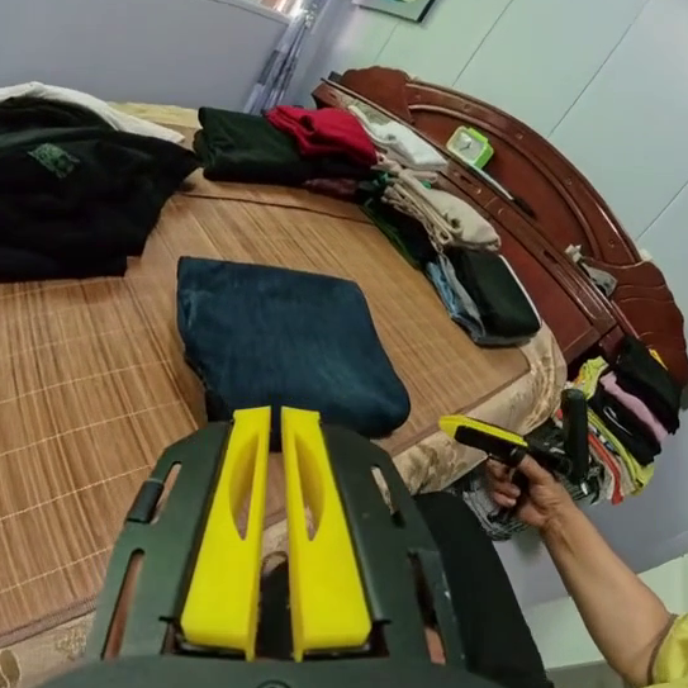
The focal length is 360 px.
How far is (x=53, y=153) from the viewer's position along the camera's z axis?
0.532m

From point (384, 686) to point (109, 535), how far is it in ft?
1.420

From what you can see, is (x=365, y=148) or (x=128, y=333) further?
(x=365, y=148)

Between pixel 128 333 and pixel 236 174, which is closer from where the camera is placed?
pixel 128 333

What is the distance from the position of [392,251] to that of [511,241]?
2.364ft

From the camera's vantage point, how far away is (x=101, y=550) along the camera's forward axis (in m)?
0.303

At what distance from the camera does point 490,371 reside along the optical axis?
119.1 centimetres

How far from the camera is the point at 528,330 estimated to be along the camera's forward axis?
1.387 metres

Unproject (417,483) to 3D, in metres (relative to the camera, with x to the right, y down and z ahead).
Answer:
(0.155, 0.270, 0.680)

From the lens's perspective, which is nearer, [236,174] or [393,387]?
[393,387]

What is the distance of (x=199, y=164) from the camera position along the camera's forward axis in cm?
96.3

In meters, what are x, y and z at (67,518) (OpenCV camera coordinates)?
(-0.326, 0.197, 0.304)

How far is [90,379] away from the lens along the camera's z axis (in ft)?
1.481

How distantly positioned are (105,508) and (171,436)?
0.474 ft

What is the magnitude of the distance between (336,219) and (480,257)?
0.578 m

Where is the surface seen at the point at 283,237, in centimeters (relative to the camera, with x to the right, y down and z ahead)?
(-17.3, -32.5, 106.9)

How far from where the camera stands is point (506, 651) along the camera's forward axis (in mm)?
386

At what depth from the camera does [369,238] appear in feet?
4.713

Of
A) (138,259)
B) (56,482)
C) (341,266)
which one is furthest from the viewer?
(341,266)

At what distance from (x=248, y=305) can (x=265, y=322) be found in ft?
0.142

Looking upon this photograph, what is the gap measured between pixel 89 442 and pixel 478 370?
1.083 m

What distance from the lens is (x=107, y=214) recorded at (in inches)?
23.96

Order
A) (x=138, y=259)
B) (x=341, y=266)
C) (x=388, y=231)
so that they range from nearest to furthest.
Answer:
(x=138, y=259)
(x=341, y=266)
(x=388, y=231)
